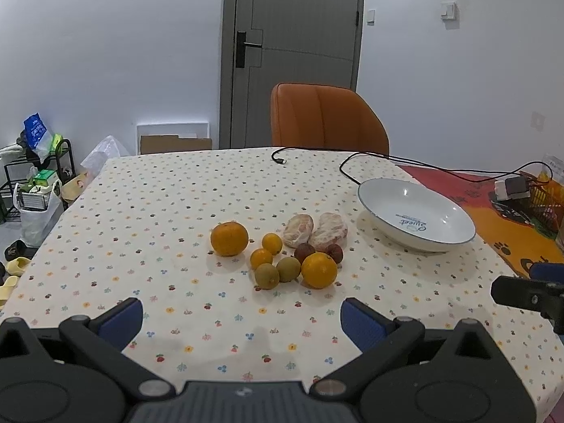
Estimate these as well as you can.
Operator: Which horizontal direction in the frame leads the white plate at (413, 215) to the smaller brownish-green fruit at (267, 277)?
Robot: left
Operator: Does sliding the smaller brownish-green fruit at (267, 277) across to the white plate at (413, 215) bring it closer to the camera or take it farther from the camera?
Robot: farther
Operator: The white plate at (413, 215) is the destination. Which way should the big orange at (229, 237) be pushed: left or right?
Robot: right
